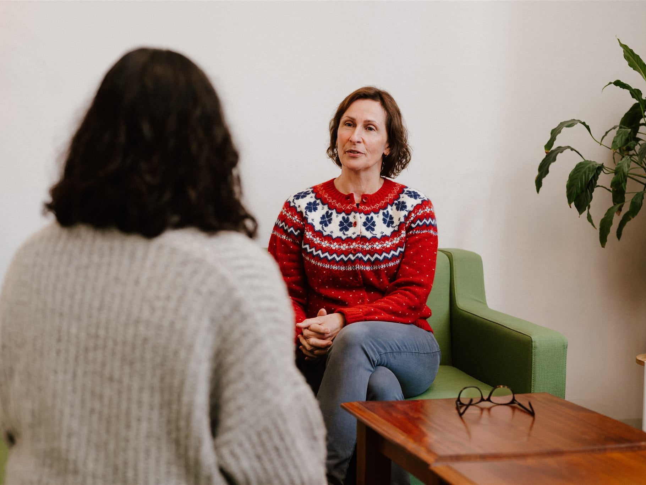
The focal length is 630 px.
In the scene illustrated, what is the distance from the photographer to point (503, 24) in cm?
270

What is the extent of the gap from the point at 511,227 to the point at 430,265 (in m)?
0.93

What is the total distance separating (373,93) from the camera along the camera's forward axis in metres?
2.12

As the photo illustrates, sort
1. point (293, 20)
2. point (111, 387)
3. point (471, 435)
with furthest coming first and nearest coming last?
point (293, 20) > point (471, 435) > point (111, 387)

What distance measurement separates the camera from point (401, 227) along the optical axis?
2032 millimetres

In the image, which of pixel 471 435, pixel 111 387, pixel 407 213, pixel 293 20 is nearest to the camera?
pixel 111 387

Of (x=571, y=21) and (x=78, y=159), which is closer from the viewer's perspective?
(x=78, y=159)

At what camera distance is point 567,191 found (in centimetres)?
252

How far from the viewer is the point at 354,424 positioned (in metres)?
1.61

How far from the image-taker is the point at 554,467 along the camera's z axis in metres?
1.11

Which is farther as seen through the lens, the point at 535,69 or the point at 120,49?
the point at 535,69

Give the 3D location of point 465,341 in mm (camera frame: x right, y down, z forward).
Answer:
(510, 356, 2255)

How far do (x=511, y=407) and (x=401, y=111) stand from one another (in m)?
1.47

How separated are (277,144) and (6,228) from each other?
1.04 meters

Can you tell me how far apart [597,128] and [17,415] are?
8.88 feet

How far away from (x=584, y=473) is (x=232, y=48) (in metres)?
1.92

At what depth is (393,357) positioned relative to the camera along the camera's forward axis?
176 centimetres

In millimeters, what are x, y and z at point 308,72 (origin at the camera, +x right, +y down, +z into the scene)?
(-57, -674, 2492)

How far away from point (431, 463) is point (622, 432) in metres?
0.48

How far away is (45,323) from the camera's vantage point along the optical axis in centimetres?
75

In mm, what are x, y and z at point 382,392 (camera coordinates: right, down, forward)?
(160, 404, 1696)

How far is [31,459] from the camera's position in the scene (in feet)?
2.52

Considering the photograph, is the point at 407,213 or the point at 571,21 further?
the point at 571,21
